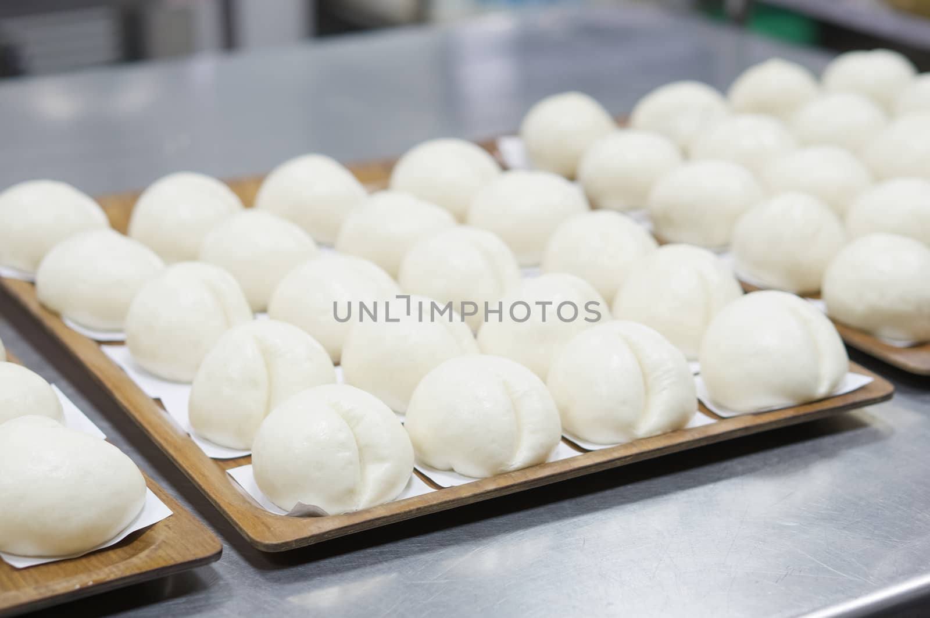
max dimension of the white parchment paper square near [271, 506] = 106 mm.
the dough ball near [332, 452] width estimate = 78 mm.
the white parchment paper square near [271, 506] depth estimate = 813 mm.
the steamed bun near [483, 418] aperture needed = 76 mm.
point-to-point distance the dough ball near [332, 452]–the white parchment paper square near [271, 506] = 46 mm.
